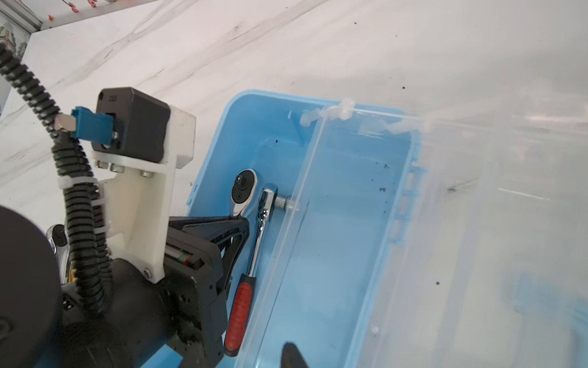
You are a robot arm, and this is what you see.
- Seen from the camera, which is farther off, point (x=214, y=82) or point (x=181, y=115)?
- Probably point (x=214, y=82).
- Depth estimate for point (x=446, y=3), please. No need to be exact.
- Estimated at 315 mm.
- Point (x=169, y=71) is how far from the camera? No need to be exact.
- Its depth is about 386 mm.
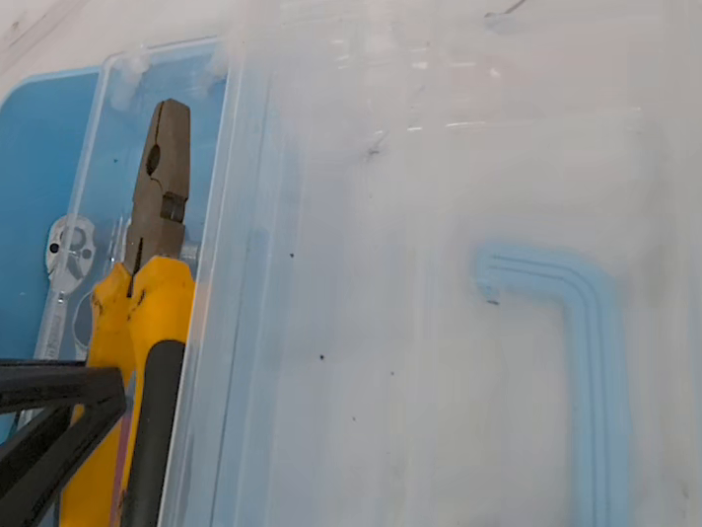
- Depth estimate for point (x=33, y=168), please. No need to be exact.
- Estimated at 339 mm.
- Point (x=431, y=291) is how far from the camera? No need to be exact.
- Its depth is about 299 mm.
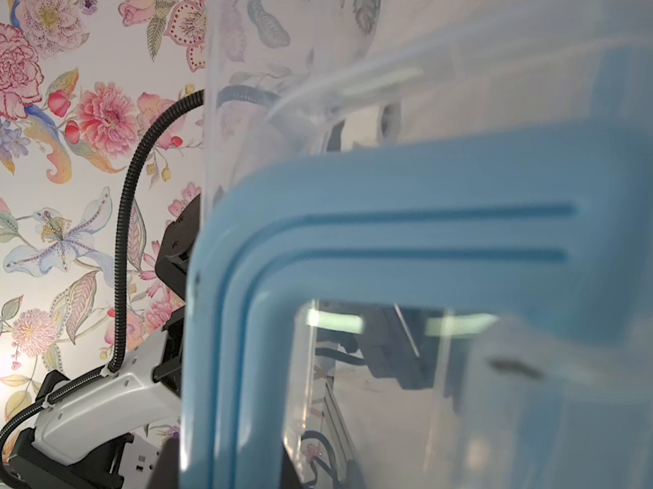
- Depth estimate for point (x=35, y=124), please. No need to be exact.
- Estimated at 683 mm.
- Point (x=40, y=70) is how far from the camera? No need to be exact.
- Its depth is about 671 mm.
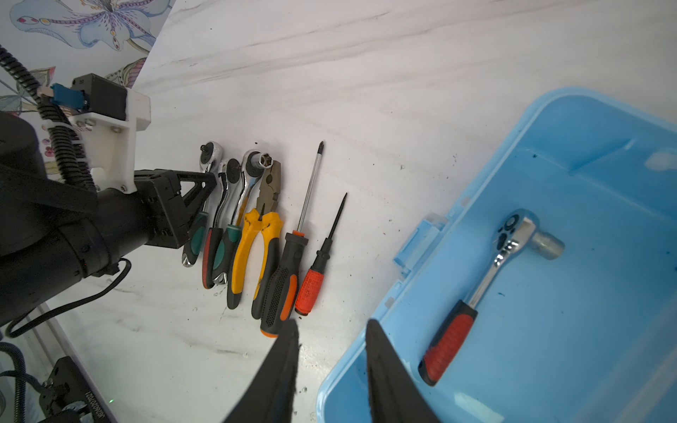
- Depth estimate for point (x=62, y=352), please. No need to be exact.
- Estimated at 347 mm.
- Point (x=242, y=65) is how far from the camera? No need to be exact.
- Its depth is about 345 mm.
